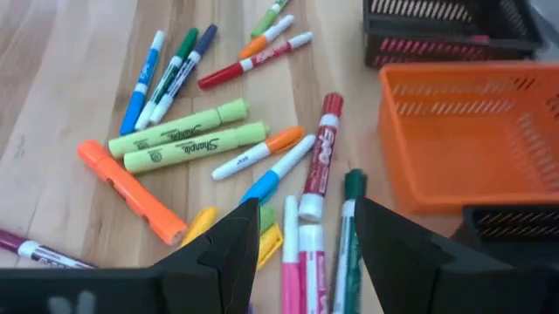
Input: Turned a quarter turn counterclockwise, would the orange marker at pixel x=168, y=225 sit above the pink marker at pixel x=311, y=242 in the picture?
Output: no
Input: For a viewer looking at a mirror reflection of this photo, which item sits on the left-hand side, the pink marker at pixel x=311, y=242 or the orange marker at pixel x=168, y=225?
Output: the pink marker
